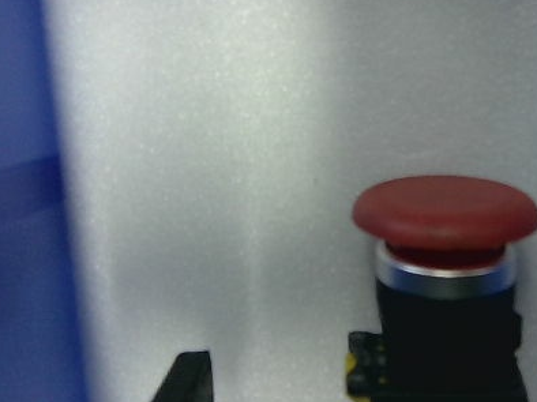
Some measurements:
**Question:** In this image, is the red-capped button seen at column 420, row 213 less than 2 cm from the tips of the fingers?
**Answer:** No.

